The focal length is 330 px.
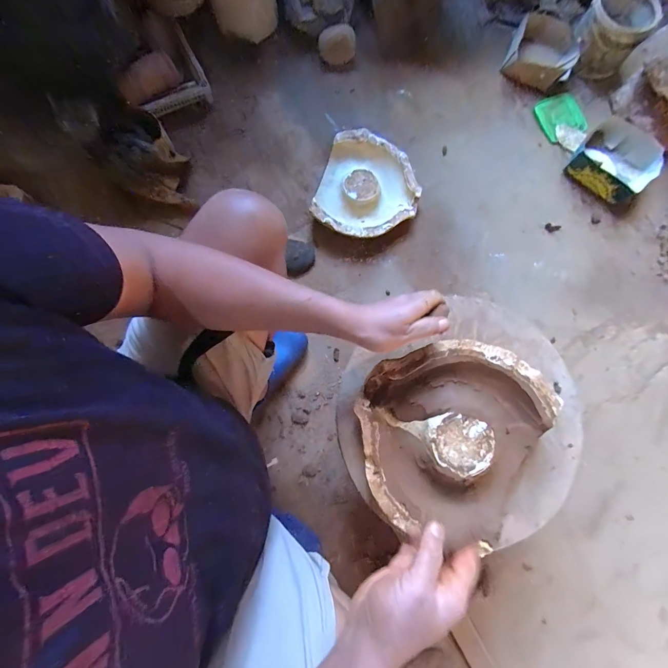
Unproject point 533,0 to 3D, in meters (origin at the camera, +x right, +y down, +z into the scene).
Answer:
(0.605, -1.011, 1.000)

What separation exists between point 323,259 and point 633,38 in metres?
1.075

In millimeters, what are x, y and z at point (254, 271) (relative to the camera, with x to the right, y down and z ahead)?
(-93, -73, 384)

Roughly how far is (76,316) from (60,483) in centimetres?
15.4

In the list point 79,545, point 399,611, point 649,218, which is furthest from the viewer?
point 649,218

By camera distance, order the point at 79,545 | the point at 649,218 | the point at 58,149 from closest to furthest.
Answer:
the point at 79,545 < the point at 58,149 < the point at 649,218

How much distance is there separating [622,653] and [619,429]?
503mm

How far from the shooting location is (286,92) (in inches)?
39.66

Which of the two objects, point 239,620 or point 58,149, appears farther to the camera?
point 58,149

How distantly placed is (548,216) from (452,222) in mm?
278

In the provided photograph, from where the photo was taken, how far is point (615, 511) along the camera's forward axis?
809 millimetres

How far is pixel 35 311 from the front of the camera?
255 mm

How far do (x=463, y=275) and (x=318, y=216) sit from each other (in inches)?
16.34

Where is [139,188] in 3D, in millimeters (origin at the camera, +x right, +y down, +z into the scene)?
(-495, -370, 838)

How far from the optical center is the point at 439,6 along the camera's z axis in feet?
3.240

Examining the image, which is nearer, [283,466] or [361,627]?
[361,627]

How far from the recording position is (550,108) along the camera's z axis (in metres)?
0.980

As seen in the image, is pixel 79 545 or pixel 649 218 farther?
pixel 649 218

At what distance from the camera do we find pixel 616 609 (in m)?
0.771

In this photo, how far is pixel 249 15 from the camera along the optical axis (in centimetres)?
102.0

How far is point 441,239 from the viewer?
0.905 m

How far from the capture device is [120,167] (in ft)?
2.652

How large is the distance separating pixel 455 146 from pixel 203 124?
753 millimetres
